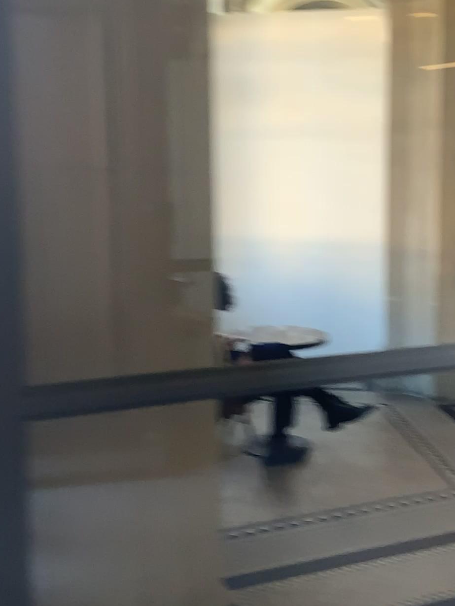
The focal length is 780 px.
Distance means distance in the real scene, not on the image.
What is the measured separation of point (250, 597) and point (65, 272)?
1766 millimetres

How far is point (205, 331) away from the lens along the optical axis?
259 cm

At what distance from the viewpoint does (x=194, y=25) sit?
238cm

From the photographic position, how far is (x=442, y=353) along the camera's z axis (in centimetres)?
228

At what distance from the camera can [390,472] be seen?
4489 millimetres

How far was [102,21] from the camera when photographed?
2.01m

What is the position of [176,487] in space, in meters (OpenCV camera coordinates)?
(-0.16, 0.58, 2.52)

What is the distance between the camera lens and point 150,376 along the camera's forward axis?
79.9 inches

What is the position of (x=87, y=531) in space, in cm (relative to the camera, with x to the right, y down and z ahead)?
(-38, 62, 218)

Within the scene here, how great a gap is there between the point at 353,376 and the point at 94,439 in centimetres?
73

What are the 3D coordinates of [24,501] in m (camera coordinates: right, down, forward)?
(-0.47, 0.46, 1.88)

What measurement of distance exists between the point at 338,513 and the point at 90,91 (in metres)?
2.68

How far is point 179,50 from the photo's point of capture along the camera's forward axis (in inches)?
91.7

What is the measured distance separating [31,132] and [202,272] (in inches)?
31.1

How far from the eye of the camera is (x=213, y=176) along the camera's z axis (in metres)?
2.55

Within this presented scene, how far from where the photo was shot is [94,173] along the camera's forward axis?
205 centimetres
